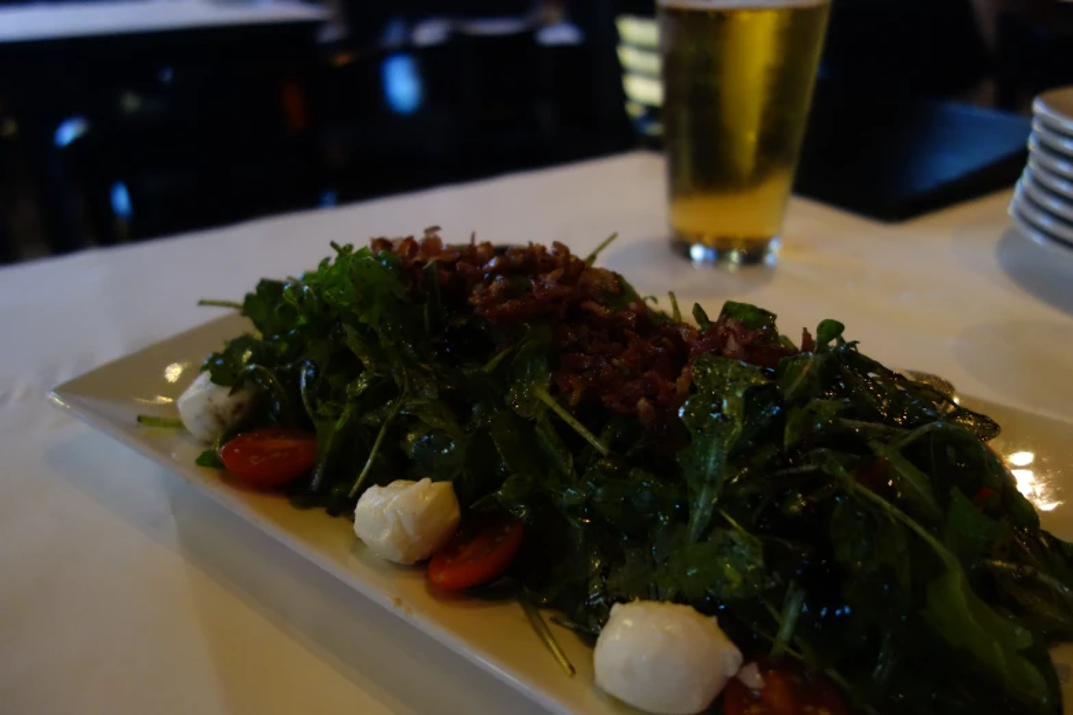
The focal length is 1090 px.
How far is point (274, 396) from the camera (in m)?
0.342
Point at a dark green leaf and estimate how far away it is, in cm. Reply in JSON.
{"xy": [713, 430], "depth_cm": 26.2}
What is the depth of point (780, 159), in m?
0.451
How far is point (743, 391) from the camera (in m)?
0.266
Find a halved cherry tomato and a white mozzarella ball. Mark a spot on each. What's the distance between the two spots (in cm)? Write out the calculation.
Halved cherry tomato: pixel (269, 456), depth ≈ 31.4 cm
White mozzarella ball: pixel (663, 658), depth ≈ 23.3 cm
Gap in the image plane ≈ 11.0 cm
Depth gap = 31.4 - 23.3 = 8.1 cm
Total distance = sqrt(gap in the image plane^2 + depth gap^2) = sqrt(11.0^2 + 8.1^2) = 13.7 cm
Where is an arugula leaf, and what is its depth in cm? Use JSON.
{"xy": [965, 614], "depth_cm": 22.9}
